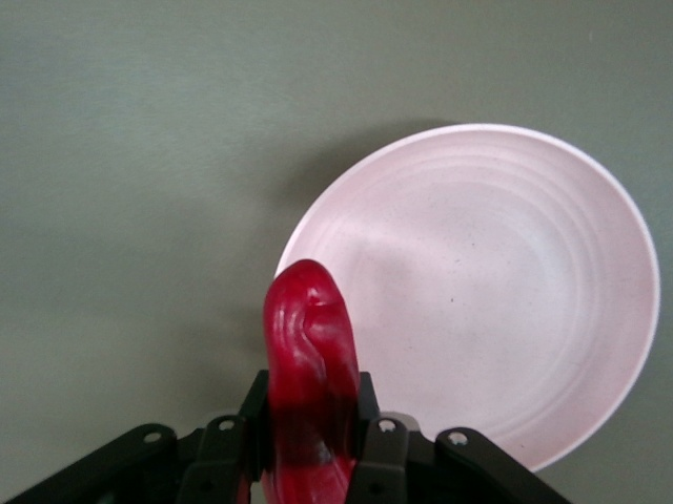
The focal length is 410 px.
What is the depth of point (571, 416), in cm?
22.6
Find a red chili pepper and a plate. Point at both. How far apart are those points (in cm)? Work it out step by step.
Red chili pepper: pixel (313, 375), depth ≈ 12.7 cm
Plate: pixel (489, 256), depth ≈ 21.7 cm
Offset in the image plane ≈ 9.5 cm
Depth offset = 21.7 − 12.7 = 9.0 cm
Straight-line distance = √(offset in the image plane² + depth offset²) = √(9.5² + 9.0²) = 13.1 cm
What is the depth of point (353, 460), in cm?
13.6
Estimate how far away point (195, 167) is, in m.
0.21
